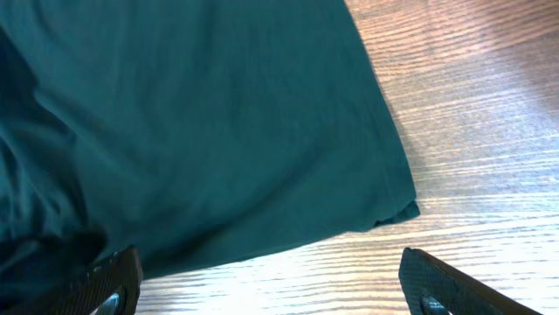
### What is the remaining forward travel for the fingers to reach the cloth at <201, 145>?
Approximately 17.4 centimetres.

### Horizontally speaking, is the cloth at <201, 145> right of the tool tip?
No.

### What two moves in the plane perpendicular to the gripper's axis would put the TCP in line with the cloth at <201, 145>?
Left 7.2 centimetres, down 3.0 centimetres.

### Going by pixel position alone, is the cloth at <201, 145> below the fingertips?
No.

